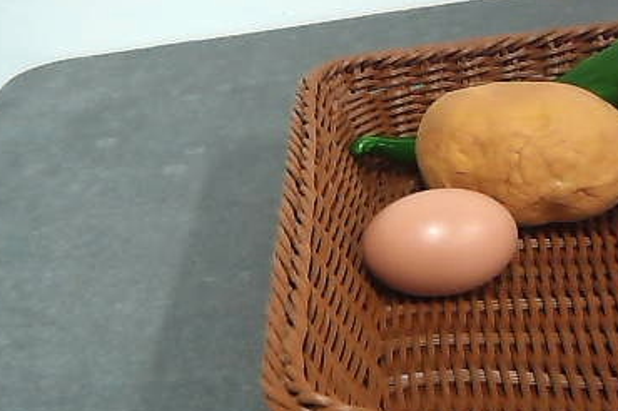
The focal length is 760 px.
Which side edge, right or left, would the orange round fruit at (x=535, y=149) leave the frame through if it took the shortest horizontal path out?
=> right
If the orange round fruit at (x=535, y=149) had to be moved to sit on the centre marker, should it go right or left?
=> left
